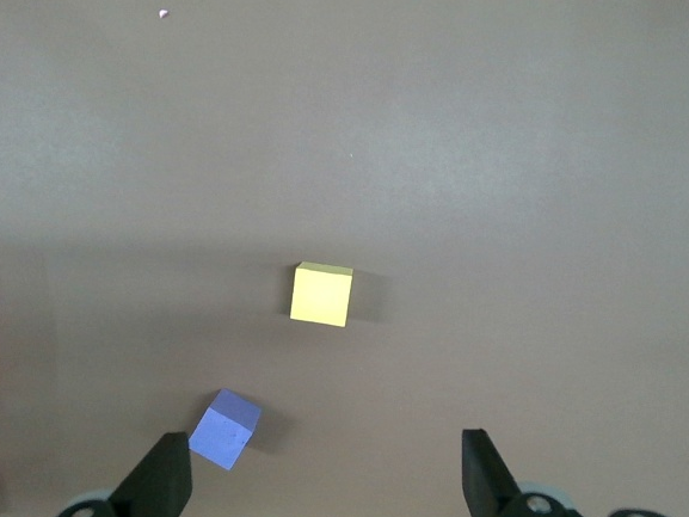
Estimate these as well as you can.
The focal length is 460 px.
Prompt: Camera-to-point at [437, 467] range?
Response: Roughly 602 millimetres.

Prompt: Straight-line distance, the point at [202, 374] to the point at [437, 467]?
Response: Roughly 333 millimetres.

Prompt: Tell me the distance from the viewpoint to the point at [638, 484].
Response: Roughly 595 millimetres.

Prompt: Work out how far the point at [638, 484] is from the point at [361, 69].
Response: Roughly 644 millimetres.

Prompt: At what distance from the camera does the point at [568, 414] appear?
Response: Roughly 586 millimetres.

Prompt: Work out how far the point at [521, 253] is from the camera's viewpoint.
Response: Roughly 563 millimetres.

